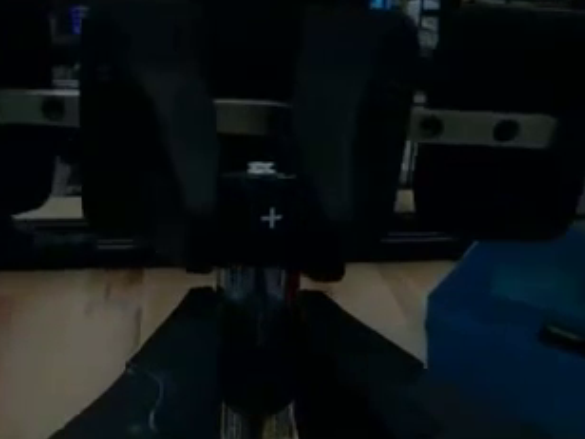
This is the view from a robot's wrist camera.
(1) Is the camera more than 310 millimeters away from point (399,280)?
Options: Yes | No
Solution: Yes
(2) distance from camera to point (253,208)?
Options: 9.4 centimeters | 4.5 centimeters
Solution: 9.4 centimeters
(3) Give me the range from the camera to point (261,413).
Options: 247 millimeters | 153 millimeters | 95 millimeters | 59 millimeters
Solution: 95 millimeters
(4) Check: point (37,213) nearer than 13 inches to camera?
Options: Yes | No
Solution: No
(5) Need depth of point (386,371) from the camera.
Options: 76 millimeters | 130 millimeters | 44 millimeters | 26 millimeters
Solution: 76 millimeters
